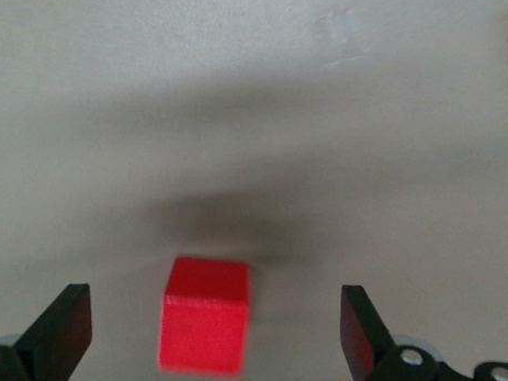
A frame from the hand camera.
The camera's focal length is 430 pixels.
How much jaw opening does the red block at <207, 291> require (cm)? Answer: Approx. 5.0 centimetres
